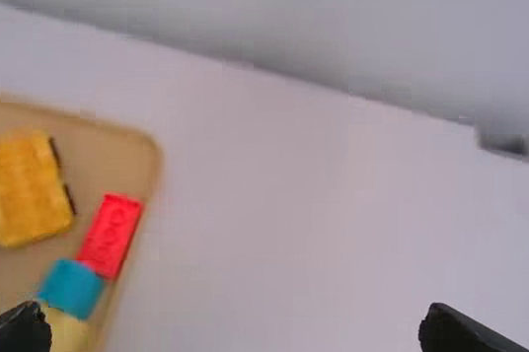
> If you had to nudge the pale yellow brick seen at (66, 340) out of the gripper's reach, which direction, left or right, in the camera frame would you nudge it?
left
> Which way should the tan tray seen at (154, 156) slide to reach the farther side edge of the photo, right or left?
right
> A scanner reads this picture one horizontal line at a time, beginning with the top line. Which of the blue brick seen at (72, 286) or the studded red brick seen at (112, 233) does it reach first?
the studded red brick
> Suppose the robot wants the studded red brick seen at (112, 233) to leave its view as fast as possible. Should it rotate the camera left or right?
right
